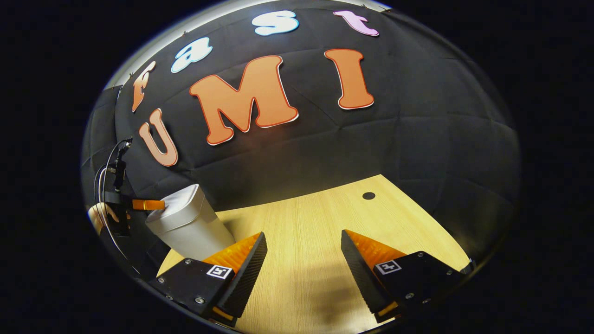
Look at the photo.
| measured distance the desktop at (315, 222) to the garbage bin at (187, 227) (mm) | 380 |
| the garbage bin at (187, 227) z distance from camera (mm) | 274 |
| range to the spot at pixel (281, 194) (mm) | 604 |
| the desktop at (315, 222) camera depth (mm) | 451 |
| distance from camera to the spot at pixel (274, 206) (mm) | 607 |
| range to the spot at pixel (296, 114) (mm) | 452 |
